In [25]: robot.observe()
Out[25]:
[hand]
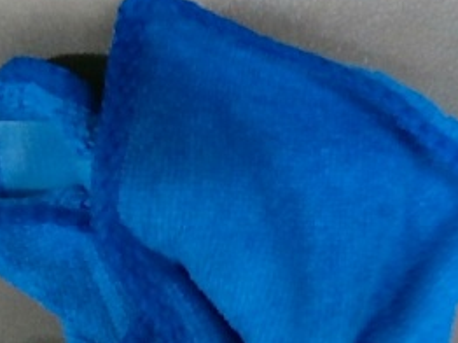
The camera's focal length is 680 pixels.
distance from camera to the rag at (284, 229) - 12.7 centimeters
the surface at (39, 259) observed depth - 13.5 centimeters
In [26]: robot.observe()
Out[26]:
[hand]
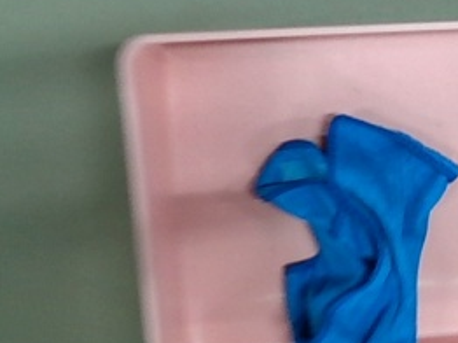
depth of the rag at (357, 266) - 42.2 centimeters
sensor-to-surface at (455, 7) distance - 41.1 centimeters
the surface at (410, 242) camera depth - 42.9 centimeters
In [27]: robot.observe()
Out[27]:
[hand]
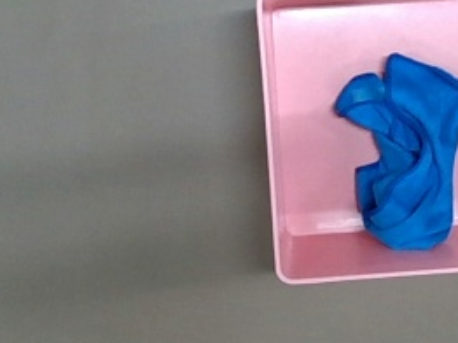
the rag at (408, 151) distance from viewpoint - 59.6 centimeters
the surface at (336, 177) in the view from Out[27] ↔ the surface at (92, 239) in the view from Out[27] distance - 24.3 centimeters
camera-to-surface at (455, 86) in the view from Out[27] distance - 60.1 centimeters
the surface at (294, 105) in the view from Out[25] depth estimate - 12.7 centimeters
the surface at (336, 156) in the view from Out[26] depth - 42.0 centimeters
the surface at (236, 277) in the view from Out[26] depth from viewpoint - 46.5 centimeters
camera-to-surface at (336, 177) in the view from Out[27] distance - 64.0 centimeters
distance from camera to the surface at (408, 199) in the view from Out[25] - 13.3 centimeters
